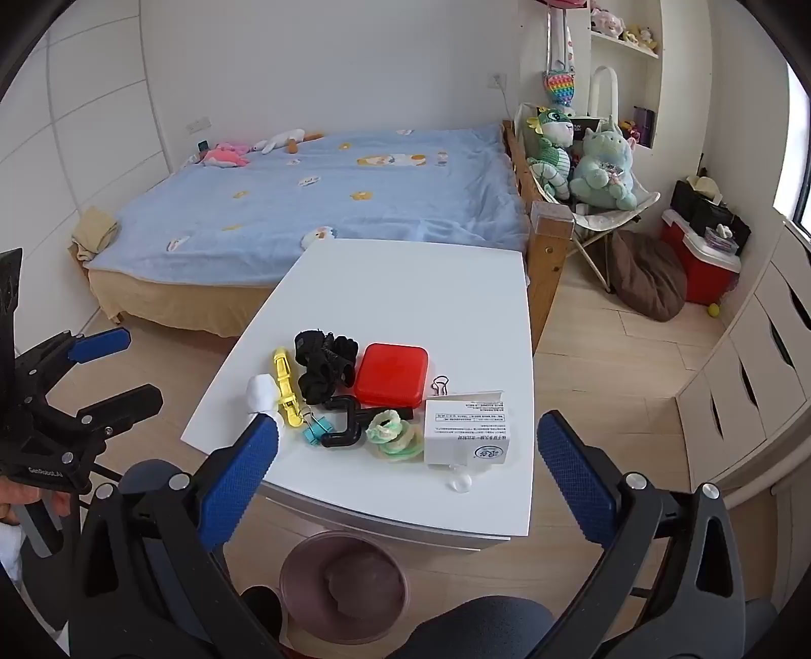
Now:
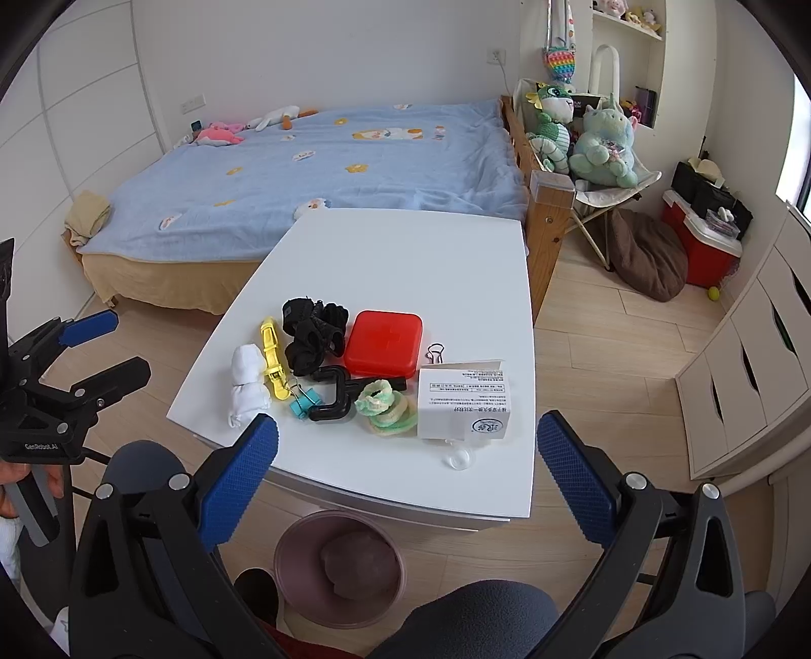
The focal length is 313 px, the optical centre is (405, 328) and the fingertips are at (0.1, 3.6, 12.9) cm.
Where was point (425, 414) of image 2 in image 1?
[431, 442]
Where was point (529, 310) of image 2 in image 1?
[529, 341]
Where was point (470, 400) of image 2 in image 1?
[473, 429]
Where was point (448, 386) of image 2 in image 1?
[452, 416]
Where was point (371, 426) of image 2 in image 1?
[380, 453]
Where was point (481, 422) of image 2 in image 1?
[482, 448]
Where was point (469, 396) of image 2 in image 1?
[472, 425]
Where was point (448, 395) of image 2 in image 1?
[452, 424]
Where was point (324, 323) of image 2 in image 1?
[335, 355]
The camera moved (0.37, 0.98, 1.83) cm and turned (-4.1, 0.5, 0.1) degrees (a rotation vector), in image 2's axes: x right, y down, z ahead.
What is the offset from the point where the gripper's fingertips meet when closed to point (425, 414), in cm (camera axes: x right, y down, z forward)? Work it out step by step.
In image 1: (431, 442)
Lens distortion: small
Corrected for the turn = (431, 442) rotated by (4.1, -0.5, -0.1) degrees = (428, 417)
Disparity in x = 428 - 425 = 3 px, too small to triangulate
Depth ≈ 20.5 cm
Right of the camera ≈ 1.4 cm
Down from the camera ≈ 5.8 cm
From the fingertips = (right, down, depth) - fingertips = (1.4, 5.8, 20.5) - (0.1, 3.6, 12.9) = (1.3, 2.2, 7.6) cm
Would the fingertips close on that exact spot? no
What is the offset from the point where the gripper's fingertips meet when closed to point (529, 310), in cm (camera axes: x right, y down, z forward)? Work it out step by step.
In image 1: (529, 341)
Lens distortion: small
Corrected for the turn = (529, 341) rotated by (4.1, -0.5, -0.1) degrees = (526, 318)
Disparity in y = 318 - 310 = 8 px, too small to triangulate
Depth ≈ 30.6 cm
Right of the camera ≈ 12.9 cm
Down from the camera ≈ -1.8 cm
From the fingertips = (right, down, depth) - fingertips = (12.9, -1.8, 30.6) - (0.1, 3.6, 12.9) = (12.8, -5.4, 17.7) cm
Would the fingertips close on that exact spot? no
